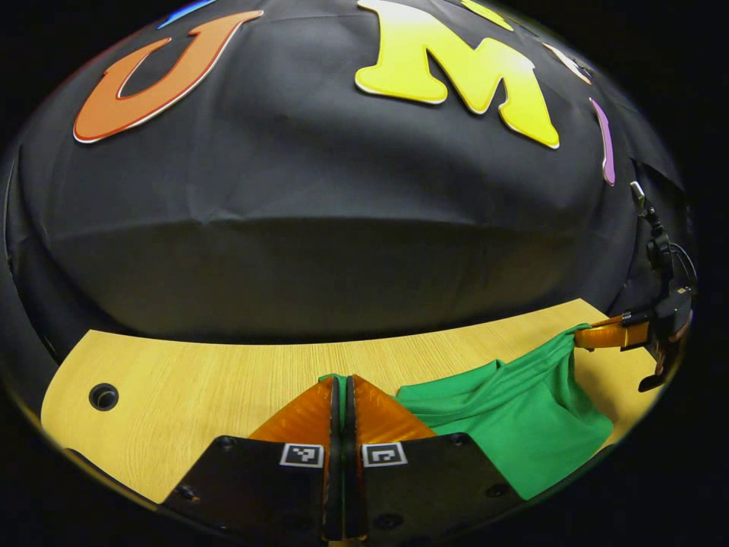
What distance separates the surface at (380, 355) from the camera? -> 10.8in
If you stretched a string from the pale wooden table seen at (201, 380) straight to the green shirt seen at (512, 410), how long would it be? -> 13.1in
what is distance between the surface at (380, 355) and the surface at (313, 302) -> 4.2in
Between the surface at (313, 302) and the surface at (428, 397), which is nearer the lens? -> the surface at (428, 397)
